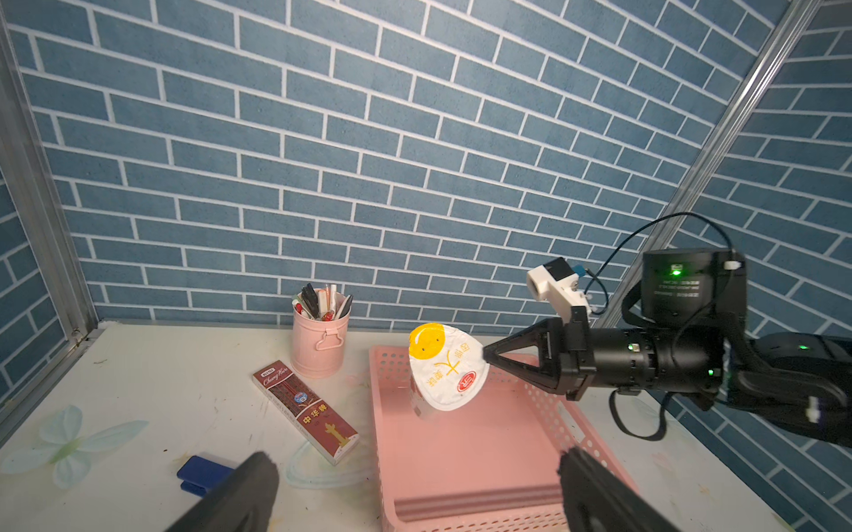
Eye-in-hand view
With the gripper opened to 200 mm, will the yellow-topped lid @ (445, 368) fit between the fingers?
Yes
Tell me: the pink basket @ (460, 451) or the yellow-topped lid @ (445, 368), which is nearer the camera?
yellow-topped lid
